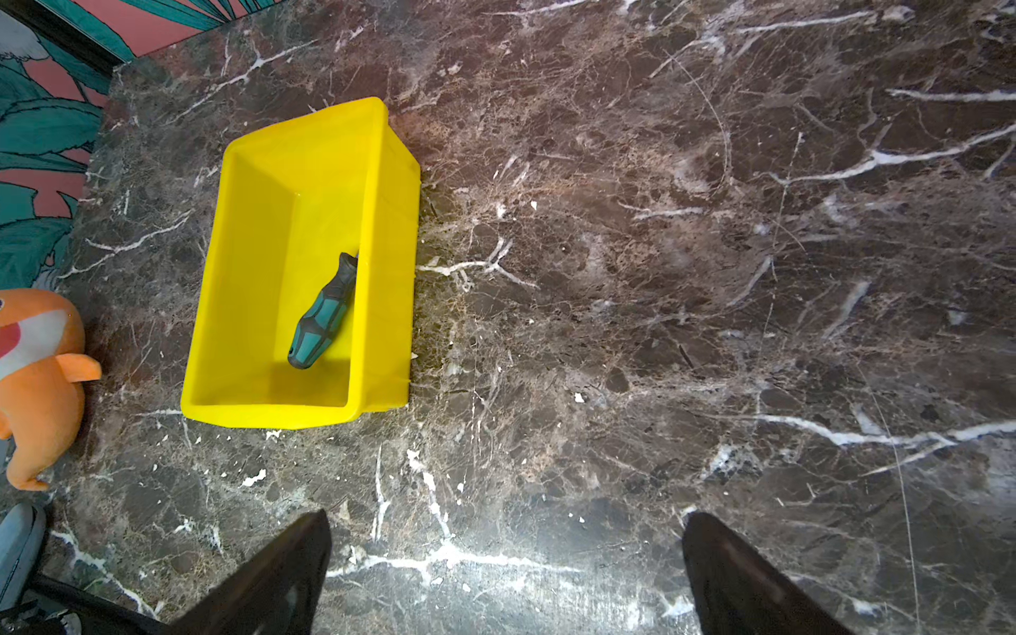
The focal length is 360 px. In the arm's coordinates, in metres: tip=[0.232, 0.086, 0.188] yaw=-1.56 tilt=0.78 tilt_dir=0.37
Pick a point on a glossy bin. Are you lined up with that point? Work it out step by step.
Glossy bin: pixel (319, 186)
Going straight down, the gripper lands at: (580, 462)
Gap right in the image ~ -0.246 m
Gap up in the image ~ 0.246 m
Image right, in the arm's axes = (cos(yaw), sin(yaw)) = (cos(-1.56), sin(-1.56)) = (0.011, -1.000)
Image up, in the arm's axes = (-sin(yaw), cos(yaw)) = (1.000, 0.011)
Move = gap right * image right + gap up * image up = -0.246 * (0.011, -1.000) + 0.246 * (1.000, 0.011) = (0.243, 0.249) m
New position = tip + move = (0.232, 0.086) + (0.243, 0.249) = (0.475, 0.335) m
Length of the move = sqrt(0.243**2 + 0.249**2) = 0.348 m
Lined up (within 0.02 m)? 0.348 >= 0.02, so no
